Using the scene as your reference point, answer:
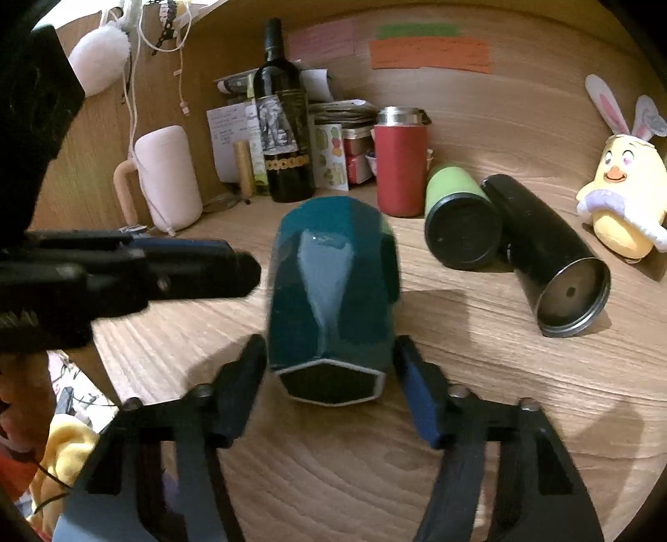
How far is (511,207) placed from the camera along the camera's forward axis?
0.563 feet

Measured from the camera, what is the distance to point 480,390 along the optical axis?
0.11 m

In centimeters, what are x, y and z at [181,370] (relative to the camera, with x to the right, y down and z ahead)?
(-9.1, 5.9, 13.5)

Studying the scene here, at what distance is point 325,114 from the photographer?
333 mm

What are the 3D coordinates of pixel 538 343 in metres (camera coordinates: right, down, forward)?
(0.137, 0.043, 0.121)

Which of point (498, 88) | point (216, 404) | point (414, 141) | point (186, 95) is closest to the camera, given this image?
point (216, 404)

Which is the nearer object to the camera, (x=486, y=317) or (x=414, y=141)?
(x=486, y=317)

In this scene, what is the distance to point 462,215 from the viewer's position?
0.17 metres

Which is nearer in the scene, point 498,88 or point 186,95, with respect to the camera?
point 498,88

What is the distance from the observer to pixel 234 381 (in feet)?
0.27

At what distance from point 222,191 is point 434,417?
0.52 m

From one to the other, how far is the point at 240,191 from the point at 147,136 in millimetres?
219

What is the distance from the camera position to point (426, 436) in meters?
0.07

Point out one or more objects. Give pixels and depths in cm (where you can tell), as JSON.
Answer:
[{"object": "teal faceted cup", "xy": [332, 300], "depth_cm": 9.4}, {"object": "red flask", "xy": [400, 163], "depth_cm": 25.2}, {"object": "plush chick", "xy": [625, 188]}, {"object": "black tumbler", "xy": [546, 259], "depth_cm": 11.4}, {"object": "wooden desk", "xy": [389, 465], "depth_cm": 8.5}, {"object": "green tumbler", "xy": [459, 221], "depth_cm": 17.5}]

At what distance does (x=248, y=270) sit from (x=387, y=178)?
0.23 meters

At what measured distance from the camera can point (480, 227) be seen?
0.17m

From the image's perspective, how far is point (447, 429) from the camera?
0.06 meters

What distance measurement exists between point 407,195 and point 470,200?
4.62 inches
